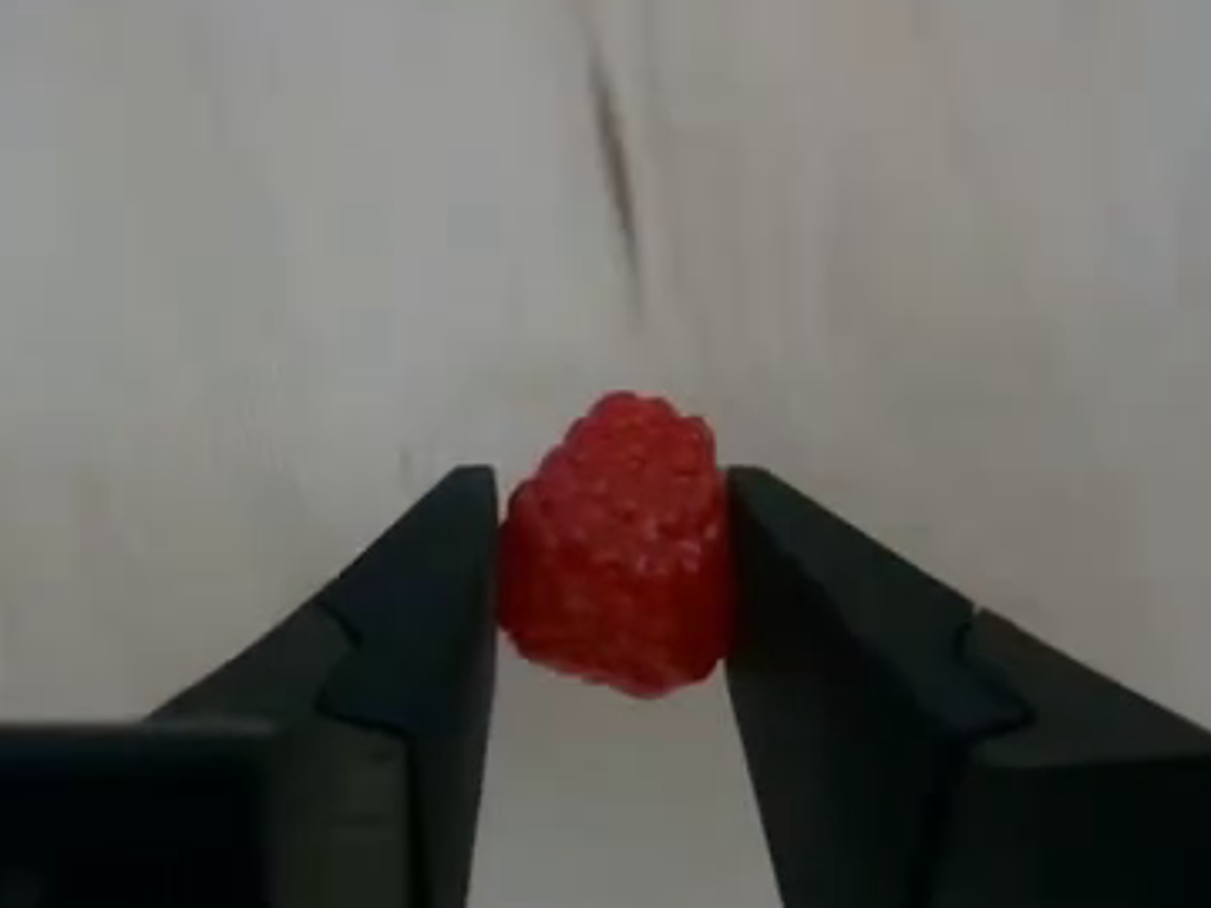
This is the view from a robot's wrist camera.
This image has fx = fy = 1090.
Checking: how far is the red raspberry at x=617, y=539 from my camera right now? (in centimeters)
8.7 cm

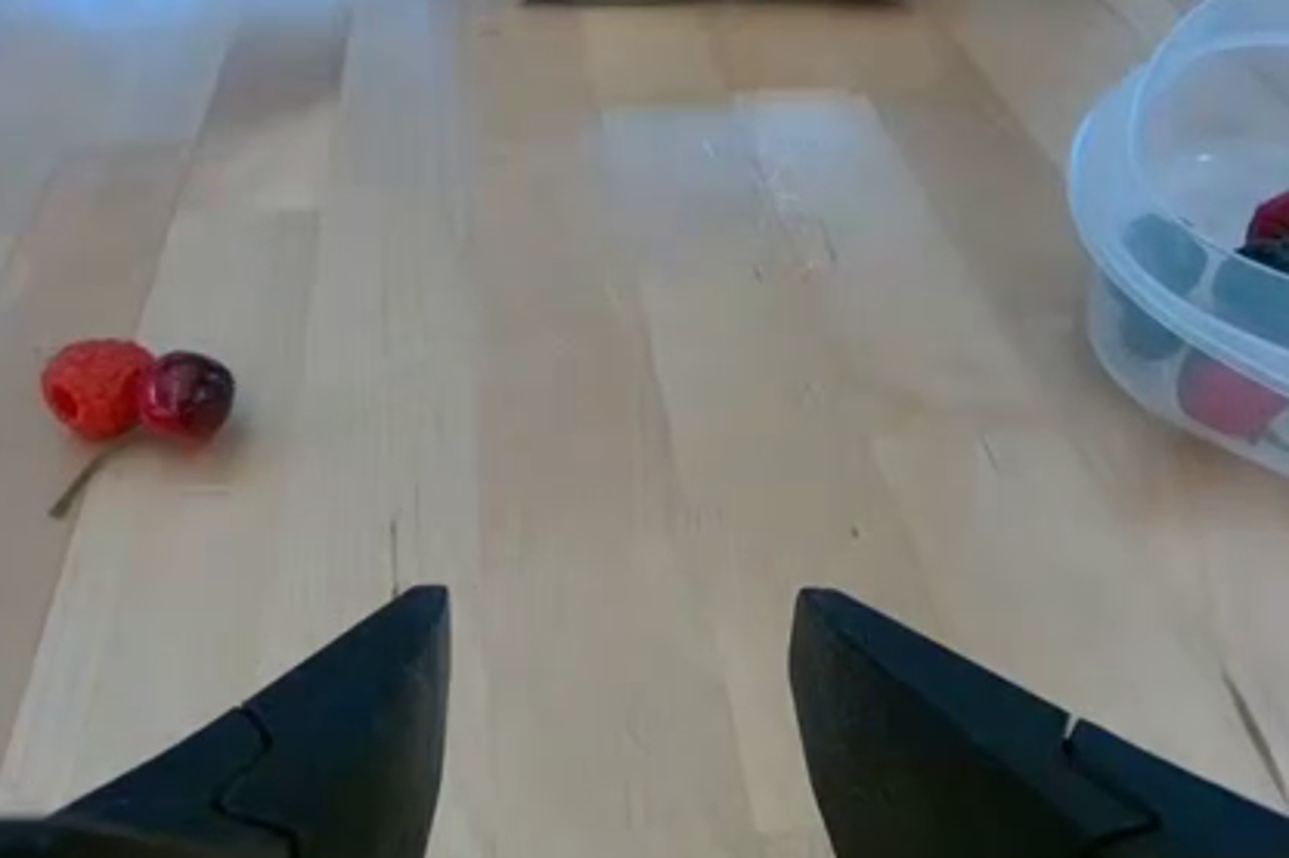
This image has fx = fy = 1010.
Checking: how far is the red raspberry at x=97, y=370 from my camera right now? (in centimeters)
23.8 cm

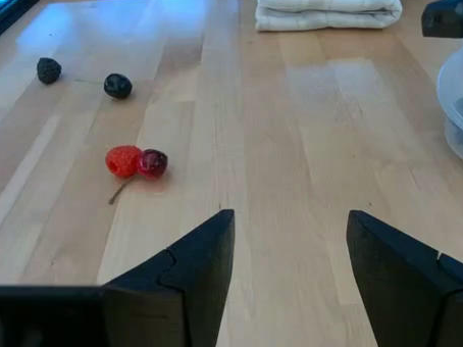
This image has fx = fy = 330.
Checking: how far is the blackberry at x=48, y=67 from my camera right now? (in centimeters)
34.6 cm

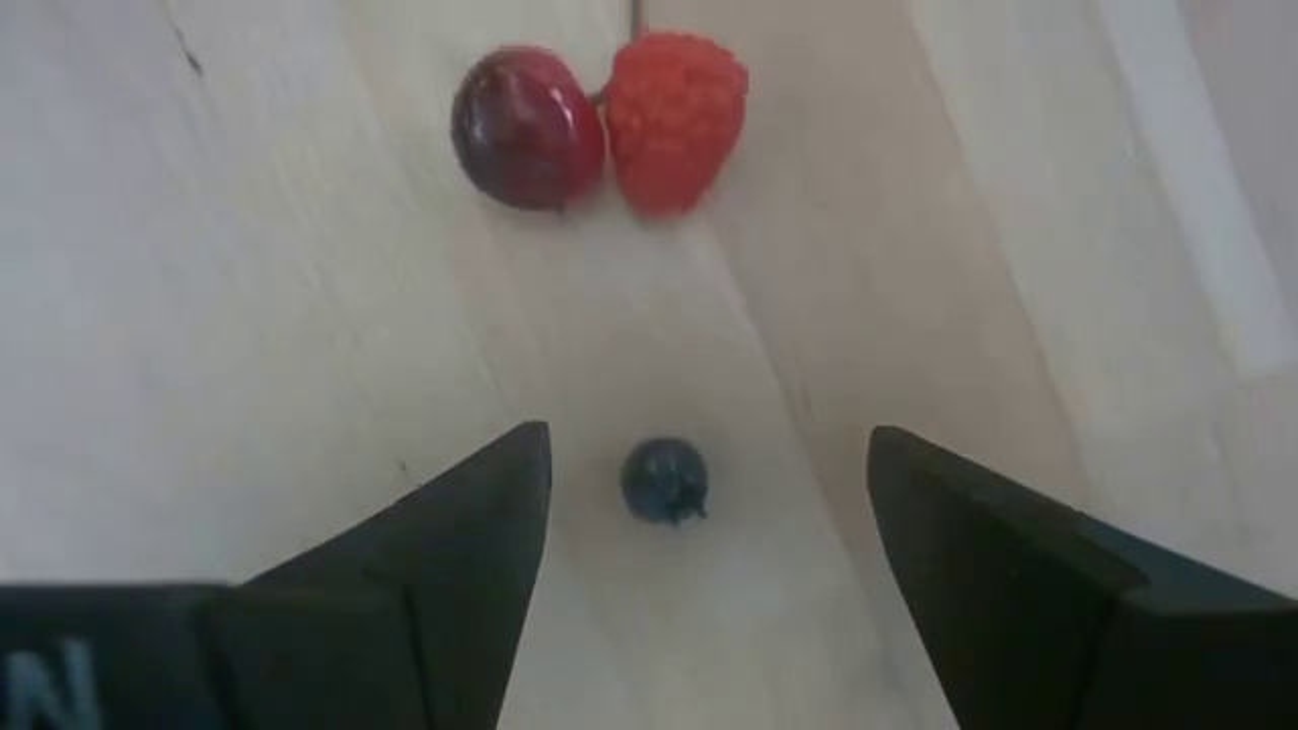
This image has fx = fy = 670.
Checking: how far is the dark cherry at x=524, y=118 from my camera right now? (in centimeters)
10.7 cm

